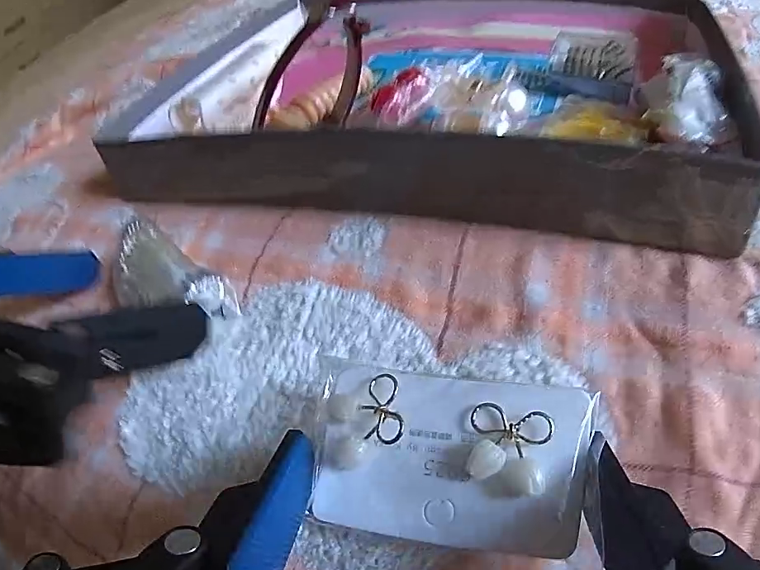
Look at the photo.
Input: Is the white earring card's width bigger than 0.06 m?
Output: no
